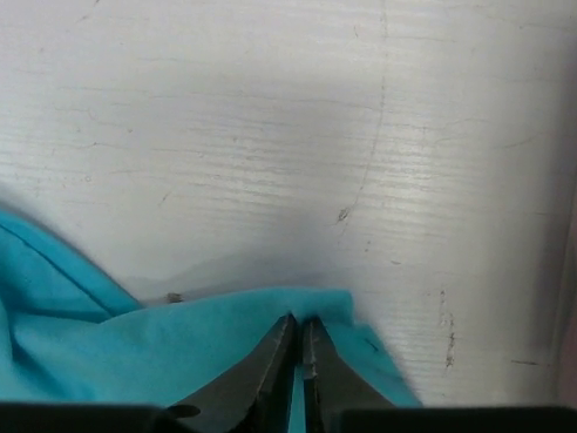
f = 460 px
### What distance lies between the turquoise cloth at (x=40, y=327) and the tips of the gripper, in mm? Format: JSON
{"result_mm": 96}

